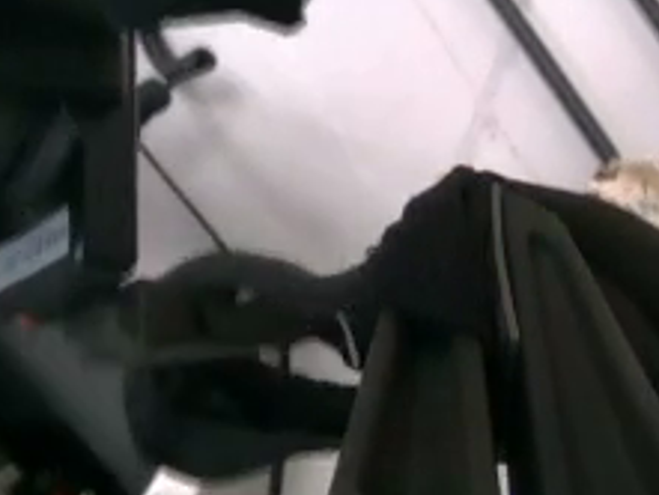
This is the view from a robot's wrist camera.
### Are the camera and pixel (269, 174) separated by more than 180 centimetres?
no

### How far back from the lens is pixel (457, 16)? No need to be exact. Spell it out.
ninety-eight centimetres

### For this image, determine the depth of pixel (177, 111). No need to be exact. Spell it out.
ninety-two centimetres

### What distance is pixel (642, 43) from the camera at? No need to be exact. Spell it out.
one hundred two centimetres

### nearer the camera? pixel (90, 457) or pixel (302, 207)
pixel (90, 457)

